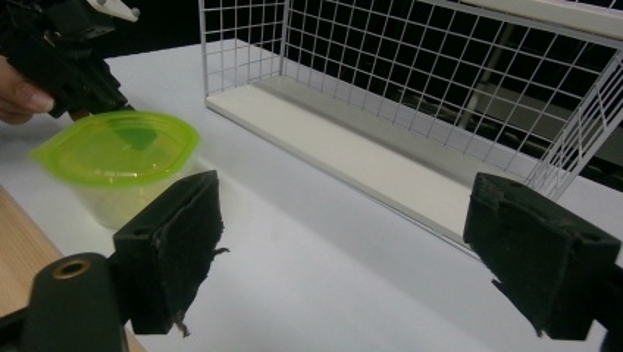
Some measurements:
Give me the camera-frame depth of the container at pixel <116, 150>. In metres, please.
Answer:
0.233m.
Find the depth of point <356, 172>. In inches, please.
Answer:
Its depth is about 13.6in.
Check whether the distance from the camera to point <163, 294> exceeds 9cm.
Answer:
no
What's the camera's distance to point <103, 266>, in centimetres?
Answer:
6.1cm, roughly.
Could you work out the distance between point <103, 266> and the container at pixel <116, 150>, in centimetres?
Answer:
Roughly 20.3cm.
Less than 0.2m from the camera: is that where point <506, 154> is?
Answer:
no
